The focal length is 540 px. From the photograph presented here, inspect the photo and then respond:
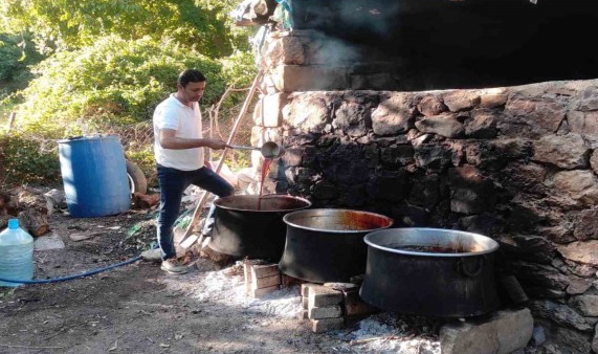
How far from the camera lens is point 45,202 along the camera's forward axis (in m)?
6.80

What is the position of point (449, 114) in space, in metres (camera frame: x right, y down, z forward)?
(1.01, -0.42, 3.57)

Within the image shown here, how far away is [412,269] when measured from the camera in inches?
114

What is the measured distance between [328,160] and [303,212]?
24.7 inches

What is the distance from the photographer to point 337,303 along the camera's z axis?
3396 millimetres

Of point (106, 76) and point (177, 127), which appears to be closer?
point (177, 127)

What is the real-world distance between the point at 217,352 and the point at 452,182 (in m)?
1.83

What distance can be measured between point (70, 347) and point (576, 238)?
10.1 feet

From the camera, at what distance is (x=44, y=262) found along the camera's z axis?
5124mm

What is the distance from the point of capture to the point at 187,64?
12.3 m

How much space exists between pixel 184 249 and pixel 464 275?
2.83m

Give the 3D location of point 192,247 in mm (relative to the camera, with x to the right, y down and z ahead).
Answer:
(-971, 642, 4959)

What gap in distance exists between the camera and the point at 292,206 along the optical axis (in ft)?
14.9

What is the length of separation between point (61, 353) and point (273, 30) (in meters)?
3.18

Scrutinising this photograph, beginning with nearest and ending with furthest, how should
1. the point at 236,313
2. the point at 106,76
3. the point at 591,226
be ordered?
the point at 591,226 → the point at 236,313 → the point at 106,76

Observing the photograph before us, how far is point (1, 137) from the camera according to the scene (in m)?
7.98

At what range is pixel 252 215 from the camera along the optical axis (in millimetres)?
4085

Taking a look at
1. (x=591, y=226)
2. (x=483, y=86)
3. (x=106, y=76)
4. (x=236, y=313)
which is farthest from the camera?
(x=106, y=76)

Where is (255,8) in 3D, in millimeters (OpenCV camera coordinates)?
(-395, -1516, 4827)

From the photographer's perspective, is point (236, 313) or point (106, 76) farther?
point (106, 76)

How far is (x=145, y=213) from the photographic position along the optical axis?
696 cm

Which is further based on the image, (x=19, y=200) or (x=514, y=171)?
(x=19, y=200)

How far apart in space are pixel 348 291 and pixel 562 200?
137 cm
